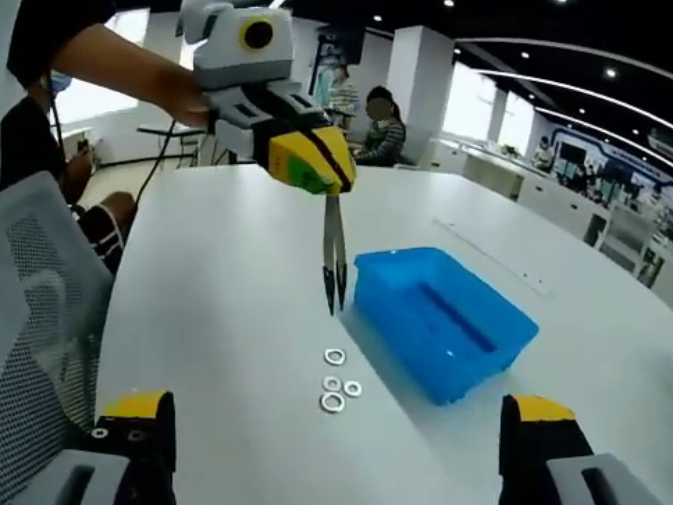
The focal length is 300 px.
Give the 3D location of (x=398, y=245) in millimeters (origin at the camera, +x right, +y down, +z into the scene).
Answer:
(98, -11, 458)

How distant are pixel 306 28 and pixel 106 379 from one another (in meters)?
4.986

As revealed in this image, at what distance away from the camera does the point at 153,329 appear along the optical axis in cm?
22.9

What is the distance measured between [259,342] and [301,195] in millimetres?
416

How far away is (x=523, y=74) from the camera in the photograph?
3945mm

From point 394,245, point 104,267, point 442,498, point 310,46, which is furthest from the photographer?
point 310,46

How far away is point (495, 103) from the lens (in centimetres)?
492.1

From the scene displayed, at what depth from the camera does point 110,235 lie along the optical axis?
707mm

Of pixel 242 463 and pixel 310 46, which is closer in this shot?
pixel 242 463

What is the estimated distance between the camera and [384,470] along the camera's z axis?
15.2 centimetres

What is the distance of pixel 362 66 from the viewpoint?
4135mm

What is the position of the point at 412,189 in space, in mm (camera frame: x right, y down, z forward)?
(214, -179, 801)

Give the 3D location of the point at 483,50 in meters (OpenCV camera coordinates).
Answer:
(2.510, -3.542, 3.736)

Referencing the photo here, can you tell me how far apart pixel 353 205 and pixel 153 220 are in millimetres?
388

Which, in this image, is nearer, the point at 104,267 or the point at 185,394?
the point at 185,394

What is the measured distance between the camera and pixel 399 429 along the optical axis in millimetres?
183

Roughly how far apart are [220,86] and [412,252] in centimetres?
26.0

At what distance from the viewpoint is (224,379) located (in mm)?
202

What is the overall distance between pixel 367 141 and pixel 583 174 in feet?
14.196

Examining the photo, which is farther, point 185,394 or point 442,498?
point 185,394

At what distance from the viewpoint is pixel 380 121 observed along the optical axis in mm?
2170

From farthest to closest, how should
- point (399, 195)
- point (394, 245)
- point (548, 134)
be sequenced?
point (548, 134) > point (399, 195) > point (394, 245)

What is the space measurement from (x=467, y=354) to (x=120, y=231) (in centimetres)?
96.9
